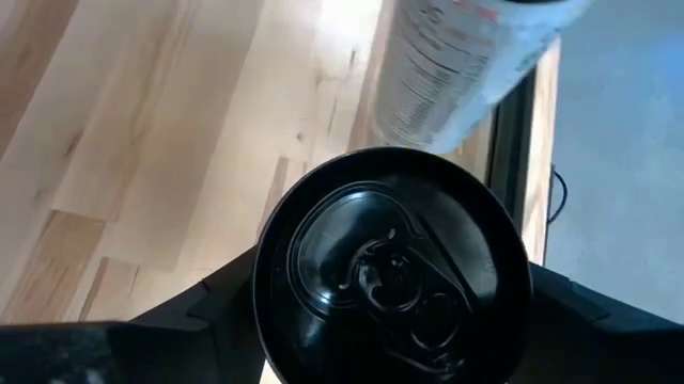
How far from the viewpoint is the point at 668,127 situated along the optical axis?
1201 mm

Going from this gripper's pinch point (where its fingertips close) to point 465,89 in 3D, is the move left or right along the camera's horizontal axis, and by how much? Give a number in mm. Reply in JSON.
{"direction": "right", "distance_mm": 31}

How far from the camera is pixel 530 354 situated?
0.07 metres

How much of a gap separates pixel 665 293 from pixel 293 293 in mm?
1441

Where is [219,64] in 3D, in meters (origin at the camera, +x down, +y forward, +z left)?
(-0.092, 0.249, 0.093)

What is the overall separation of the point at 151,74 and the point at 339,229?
0.24m

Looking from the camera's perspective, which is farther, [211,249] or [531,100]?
[531,100]

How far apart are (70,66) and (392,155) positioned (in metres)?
0.28

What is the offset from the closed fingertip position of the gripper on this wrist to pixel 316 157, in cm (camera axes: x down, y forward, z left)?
(-4.2, 12.6, 3.2)

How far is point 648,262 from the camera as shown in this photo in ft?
3.57

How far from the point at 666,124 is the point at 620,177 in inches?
11.14

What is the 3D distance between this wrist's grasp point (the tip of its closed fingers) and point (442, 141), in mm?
80

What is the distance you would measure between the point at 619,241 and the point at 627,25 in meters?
0.84

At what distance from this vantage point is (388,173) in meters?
0.07

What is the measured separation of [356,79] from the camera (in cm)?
25.0

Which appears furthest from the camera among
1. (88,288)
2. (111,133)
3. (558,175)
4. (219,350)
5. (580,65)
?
(580,65)

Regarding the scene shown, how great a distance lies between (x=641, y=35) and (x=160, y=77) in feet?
5.57

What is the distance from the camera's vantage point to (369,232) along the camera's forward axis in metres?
0.07

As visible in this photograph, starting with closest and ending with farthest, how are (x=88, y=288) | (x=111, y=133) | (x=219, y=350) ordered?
(x=219, y=350), (x=88, y=288), (x=111, y=133)

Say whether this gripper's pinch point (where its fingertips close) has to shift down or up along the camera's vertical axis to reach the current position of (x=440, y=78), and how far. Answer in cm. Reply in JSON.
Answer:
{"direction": "up", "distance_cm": 5.8}

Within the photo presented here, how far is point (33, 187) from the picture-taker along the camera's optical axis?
22.2 centimetres

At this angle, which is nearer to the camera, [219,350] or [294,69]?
[219,350]

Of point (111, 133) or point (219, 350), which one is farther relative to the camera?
point (111, 133)

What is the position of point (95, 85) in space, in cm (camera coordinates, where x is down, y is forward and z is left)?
(-7.5, 24.1, 17.8)

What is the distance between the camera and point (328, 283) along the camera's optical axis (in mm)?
68

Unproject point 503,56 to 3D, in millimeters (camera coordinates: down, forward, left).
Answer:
(-40, 102, -46)

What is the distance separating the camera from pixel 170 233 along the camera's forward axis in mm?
219
